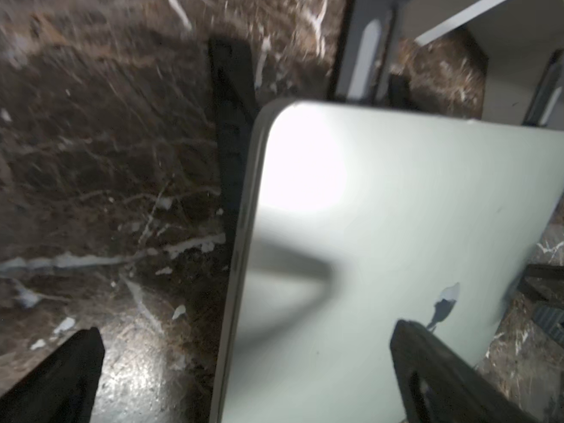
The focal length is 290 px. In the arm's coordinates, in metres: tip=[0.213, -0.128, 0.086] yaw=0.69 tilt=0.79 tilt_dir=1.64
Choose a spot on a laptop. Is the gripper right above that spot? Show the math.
Laptop: at (394, 211)
Spot straight below the gripper: (240, 340)
Offset right in the image ~ 0.061 m
Offset up in the image ~ 0.041 m
Image right, in the arm's axes = (cos(yaw), sin(yaw)) = (cos(0.69), sin(0.69)) = (0.771, 0.637)
Image up, in the arm's axes = (-sin(yaw), cos(yaw)) = (-0.637, 0.771)
Move = offset right * image right + offset up * image up = 0.061 * (0.771, 0.637) + 0.041 * (-0.637, 0.771) = (0.021, 0.070) m
Goal = tip + move = (0.213, -0.128) + (0.021, 0.070) = (0.234, -0.058) m
Distance to move = sqrt(0.021**2 + 0.070**2) = 0.073 m
Lined up (within 0.02 m)? 0.073 >= 0.02, so no
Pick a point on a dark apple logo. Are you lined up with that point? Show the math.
Dark apple logo: at (449, 295)
Spot straight below the gripper: (240, 340)
Offset right in the image ~ 0.150 m
Offset up in the image ~ -0.004 m
Image right, in the arm's axes = (cos(yaw), sin(yaw)) = (cos(0.69), sin(0.69)) = (0.771, 0.637)
Image up, in the arm's axes = (-sin(yaw), cos(yaw)) = (-0.637, 0.771)
Move = offset right * image right + offset up * image up = 0.150 * (0.771, 0.637) + (-0.004) * (-0.637, 0.771) = (0.118, 0.092) m
Goal = tip + move = (0.213, -0.128) + (0.118, 0.092) = (0.331, -0.036) m
Distance to move = sqrt(0.118**2 + 0.092**2) = 0.150 m
Lined up (within 0.02 m)? 0.150 >= 0.02, so no
